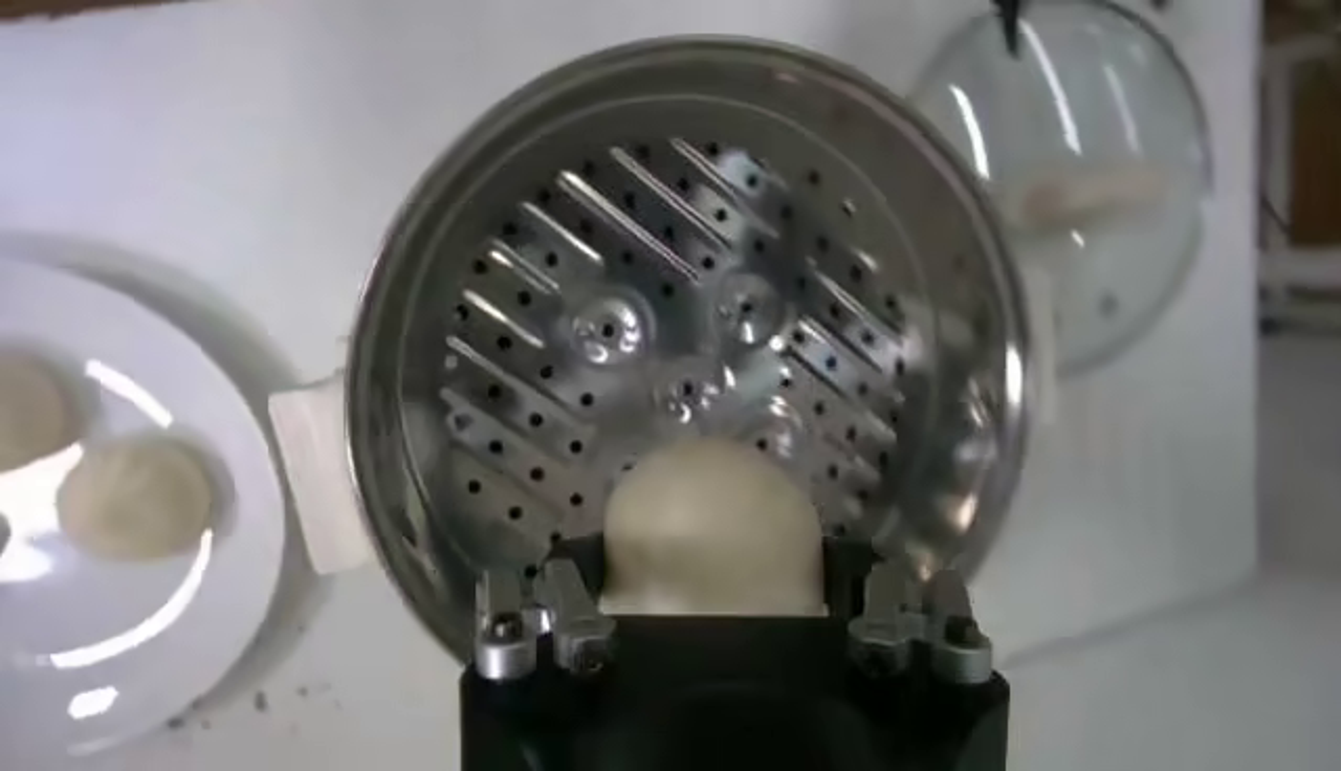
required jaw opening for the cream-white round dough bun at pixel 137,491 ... 10 cm
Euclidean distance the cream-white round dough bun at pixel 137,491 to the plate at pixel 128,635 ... 10 cm
